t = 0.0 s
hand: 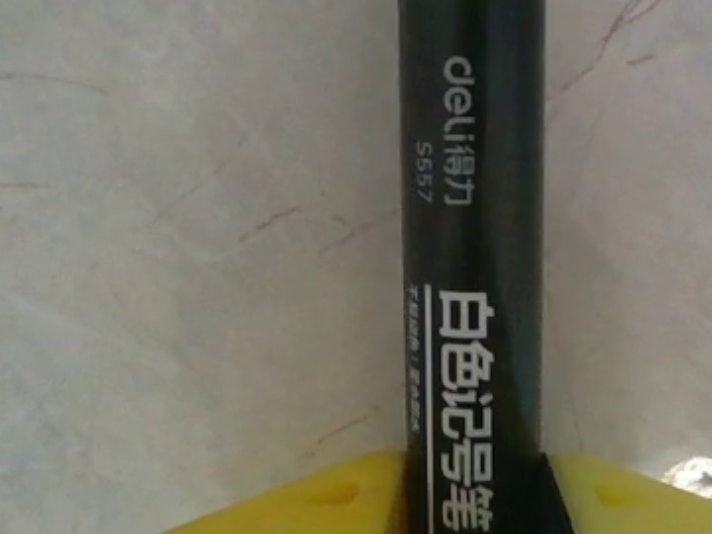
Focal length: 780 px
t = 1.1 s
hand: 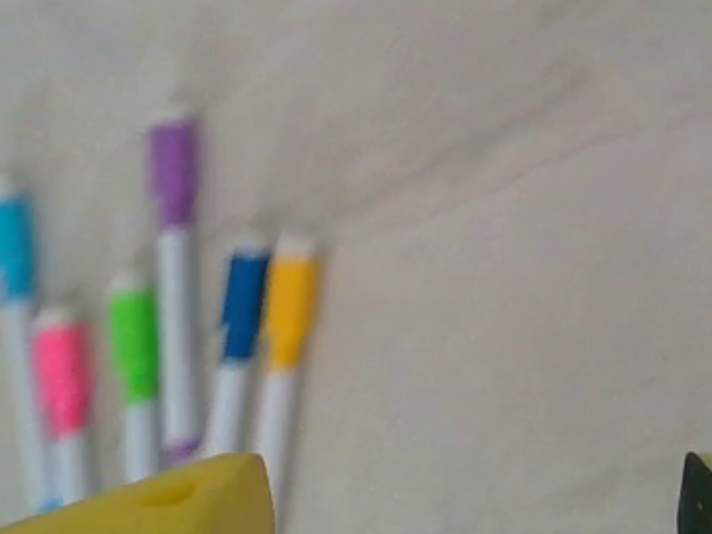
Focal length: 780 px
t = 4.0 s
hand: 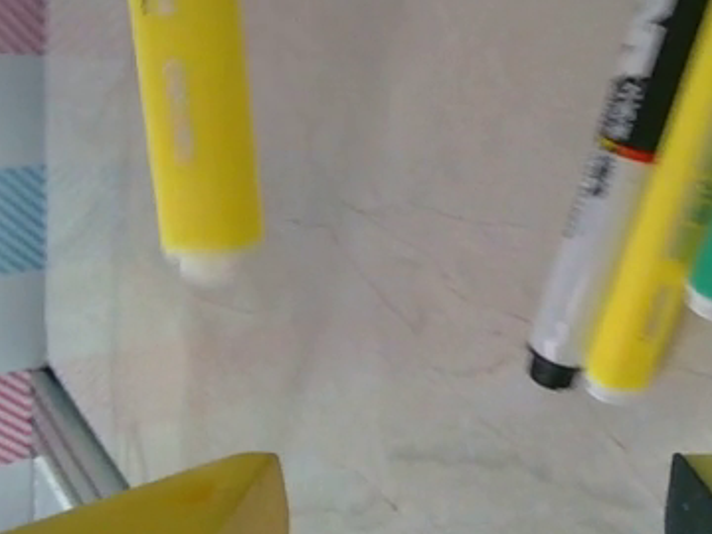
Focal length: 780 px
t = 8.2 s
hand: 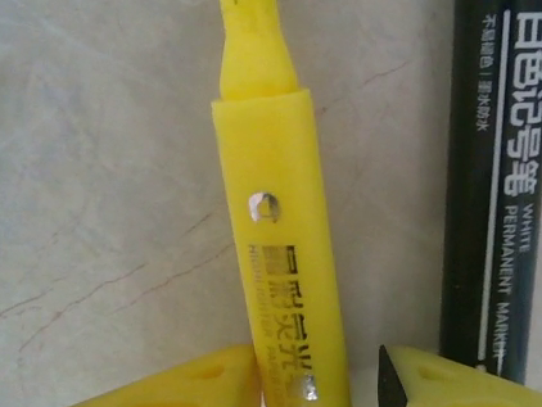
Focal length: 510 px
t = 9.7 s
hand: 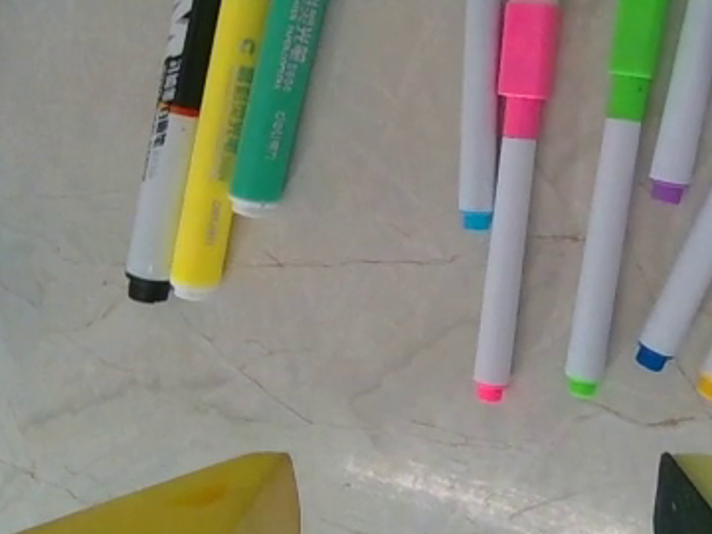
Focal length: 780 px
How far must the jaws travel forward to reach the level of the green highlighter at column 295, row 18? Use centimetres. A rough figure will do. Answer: 16
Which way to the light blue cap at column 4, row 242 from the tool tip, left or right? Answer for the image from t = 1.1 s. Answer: left
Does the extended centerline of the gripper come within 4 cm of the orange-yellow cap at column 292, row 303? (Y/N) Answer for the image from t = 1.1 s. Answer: N
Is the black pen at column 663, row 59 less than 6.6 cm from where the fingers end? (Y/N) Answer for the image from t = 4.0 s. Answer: N
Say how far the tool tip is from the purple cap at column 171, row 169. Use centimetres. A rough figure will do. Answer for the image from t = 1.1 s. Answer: 19
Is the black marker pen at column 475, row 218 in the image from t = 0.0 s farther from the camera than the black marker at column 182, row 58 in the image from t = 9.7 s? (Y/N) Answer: N
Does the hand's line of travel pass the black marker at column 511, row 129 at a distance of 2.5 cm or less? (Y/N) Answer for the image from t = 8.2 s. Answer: N
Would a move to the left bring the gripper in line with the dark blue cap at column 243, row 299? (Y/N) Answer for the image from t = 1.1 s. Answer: Y
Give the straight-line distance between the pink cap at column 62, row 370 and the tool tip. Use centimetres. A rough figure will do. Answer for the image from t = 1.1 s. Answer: 21
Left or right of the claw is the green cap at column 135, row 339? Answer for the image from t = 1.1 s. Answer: left
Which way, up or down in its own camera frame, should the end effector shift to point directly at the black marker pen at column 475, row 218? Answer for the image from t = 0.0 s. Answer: up
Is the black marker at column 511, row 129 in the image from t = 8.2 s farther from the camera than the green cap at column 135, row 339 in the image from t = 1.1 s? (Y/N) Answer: N
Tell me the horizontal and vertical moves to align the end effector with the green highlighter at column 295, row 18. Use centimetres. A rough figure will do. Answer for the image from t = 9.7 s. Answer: left: 5, then up: 2
